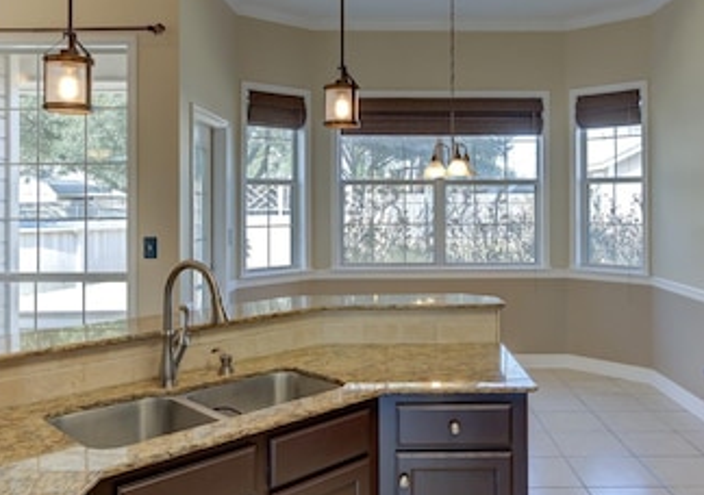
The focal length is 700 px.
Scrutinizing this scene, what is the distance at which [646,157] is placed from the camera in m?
5.45

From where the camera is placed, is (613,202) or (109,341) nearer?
(109,341)

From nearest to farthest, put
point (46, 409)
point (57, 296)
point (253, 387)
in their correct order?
1. point (46, 409)
2. point (253, 387)
3. point (57, 296)

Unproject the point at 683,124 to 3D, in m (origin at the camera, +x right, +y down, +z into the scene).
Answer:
(2.39, -0.89, 4.86)

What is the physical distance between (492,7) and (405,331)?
3.52 metres

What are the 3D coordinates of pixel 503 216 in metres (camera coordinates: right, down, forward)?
(1.34, -0.29, 6.11)

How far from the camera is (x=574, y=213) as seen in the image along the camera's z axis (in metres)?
5.95

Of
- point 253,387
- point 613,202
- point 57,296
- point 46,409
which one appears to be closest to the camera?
point 46,409

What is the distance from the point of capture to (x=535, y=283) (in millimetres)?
6064

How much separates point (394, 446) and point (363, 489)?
159 mm

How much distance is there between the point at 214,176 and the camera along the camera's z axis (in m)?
5.22

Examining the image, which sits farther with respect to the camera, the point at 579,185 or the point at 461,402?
the point at 579,185

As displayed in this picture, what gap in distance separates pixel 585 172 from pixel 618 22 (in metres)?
1.28

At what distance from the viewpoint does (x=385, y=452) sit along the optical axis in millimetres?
2301

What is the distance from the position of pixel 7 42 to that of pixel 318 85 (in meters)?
2.61

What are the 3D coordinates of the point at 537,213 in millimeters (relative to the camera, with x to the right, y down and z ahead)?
(1644, -304, 6075)

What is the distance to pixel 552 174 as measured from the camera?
5996 mm

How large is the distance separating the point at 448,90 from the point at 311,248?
71.3 inches

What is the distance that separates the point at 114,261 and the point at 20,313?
0.61 metres

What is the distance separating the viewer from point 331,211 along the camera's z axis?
6087 millimetres

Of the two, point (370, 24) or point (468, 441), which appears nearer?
point (468, 441)

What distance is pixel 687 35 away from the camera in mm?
4719

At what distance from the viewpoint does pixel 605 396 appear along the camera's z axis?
5.28 m
